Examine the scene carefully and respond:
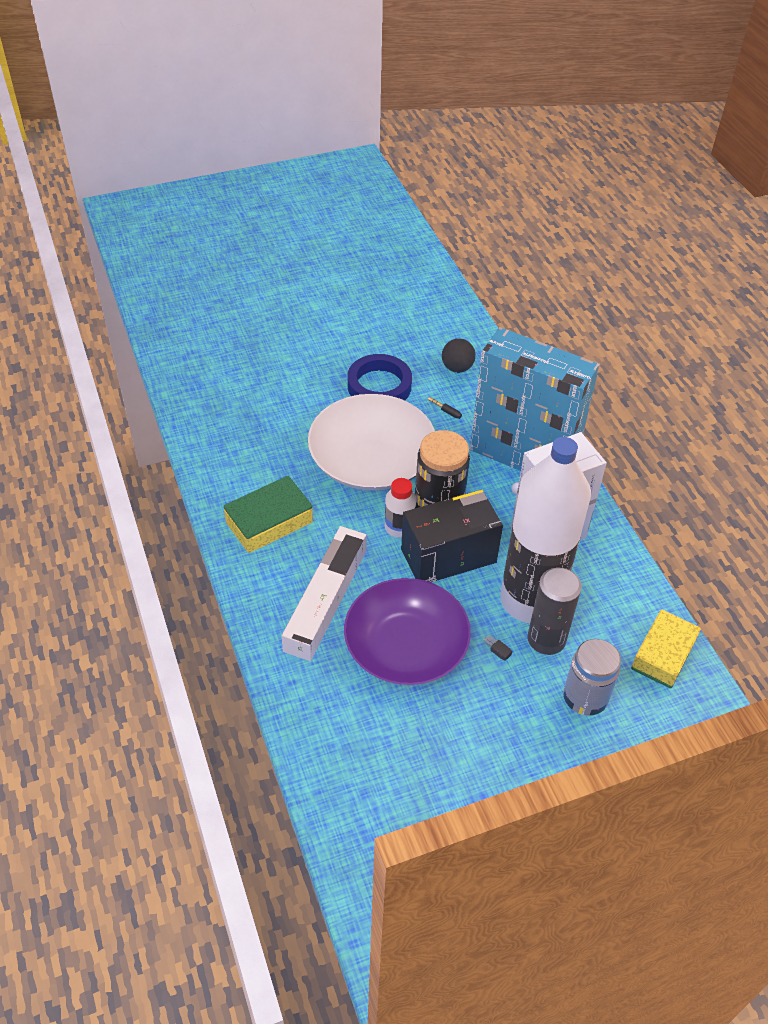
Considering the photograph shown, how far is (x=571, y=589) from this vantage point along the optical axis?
52.96 inches

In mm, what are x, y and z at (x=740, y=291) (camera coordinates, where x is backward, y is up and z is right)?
(-3190, 660, 1068)

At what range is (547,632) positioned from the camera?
1.395 meters

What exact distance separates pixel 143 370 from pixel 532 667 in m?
0.826

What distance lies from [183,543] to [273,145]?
36.85 inches

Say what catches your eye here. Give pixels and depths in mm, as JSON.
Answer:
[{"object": "bowl", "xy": [368, 440], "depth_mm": 1682}, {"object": "box", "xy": [451, 536], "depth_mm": 1455}]

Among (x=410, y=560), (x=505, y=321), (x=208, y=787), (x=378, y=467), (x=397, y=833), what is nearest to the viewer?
(x=397, y=833)

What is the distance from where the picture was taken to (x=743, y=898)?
107.8 centimetres

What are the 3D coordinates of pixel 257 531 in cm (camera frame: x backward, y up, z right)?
(-151.5, -2.8, -18.0)

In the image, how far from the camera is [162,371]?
5.833 ft

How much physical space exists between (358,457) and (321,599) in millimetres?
301

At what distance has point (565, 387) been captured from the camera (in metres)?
1.487

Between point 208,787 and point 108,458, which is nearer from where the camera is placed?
point 208,787

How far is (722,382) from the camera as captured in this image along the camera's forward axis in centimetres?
293.4

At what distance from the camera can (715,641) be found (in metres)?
2.391

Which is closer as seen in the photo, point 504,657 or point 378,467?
point 504,657

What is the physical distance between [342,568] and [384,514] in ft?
0.492

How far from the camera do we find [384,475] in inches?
64.37
